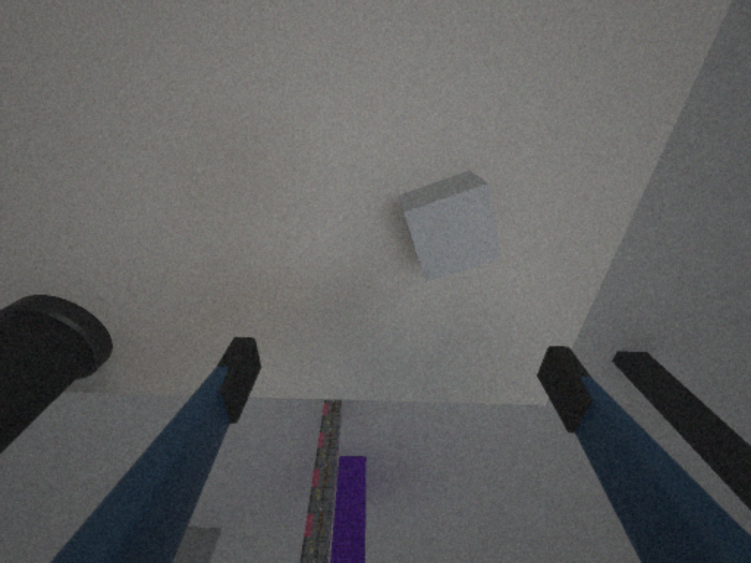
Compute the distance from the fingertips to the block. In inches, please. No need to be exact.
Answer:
5 inches
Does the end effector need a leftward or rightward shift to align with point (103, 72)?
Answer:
left
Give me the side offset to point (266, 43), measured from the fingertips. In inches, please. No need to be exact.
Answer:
left by 3 inches
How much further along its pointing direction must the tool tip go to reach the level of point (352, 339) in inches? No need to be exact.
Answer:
6 inches
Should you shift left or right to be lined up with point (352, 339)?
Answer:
left
